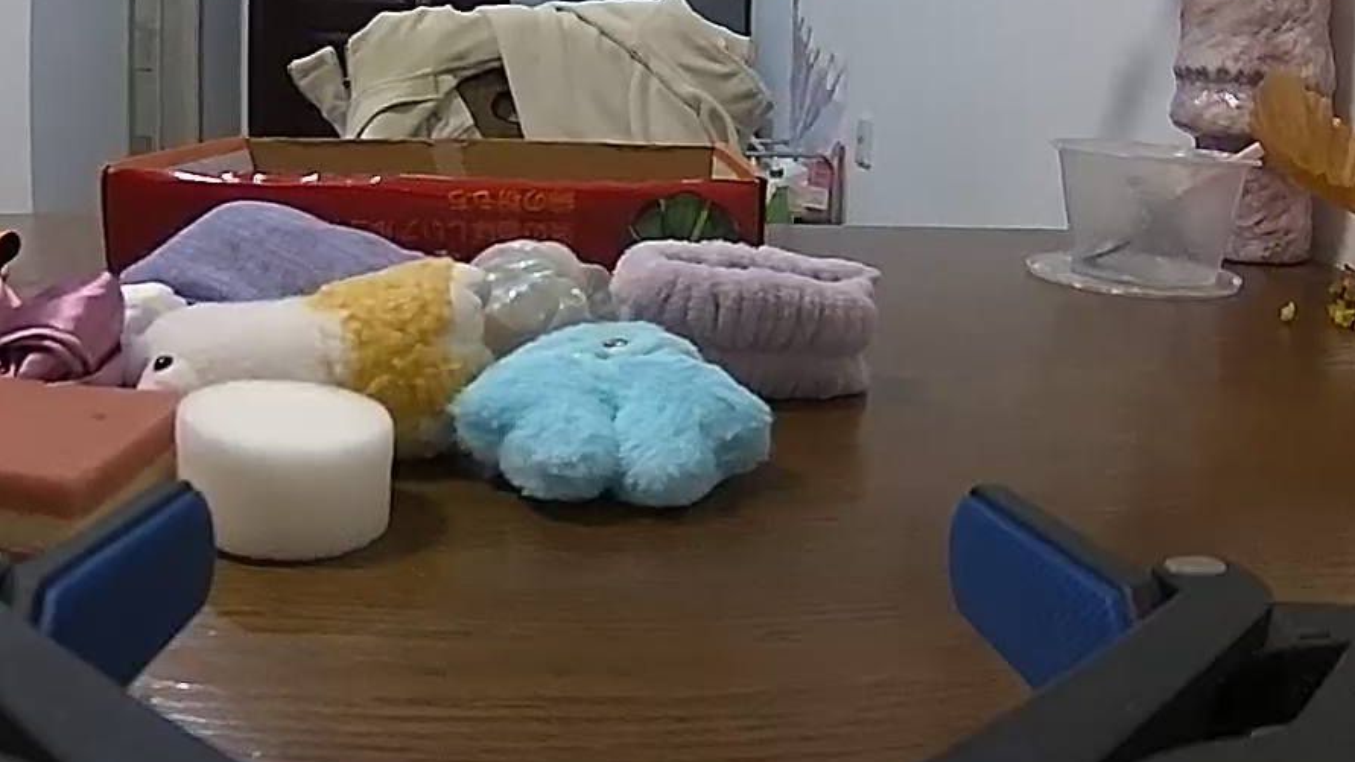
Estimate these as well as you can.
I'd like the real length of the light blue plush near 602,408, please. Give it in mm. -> 94
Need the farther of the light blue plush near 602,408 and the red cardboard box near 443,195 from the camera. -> red cardboard box
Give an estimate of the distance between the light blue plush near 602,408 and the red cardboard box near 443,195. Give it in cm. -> 22.4
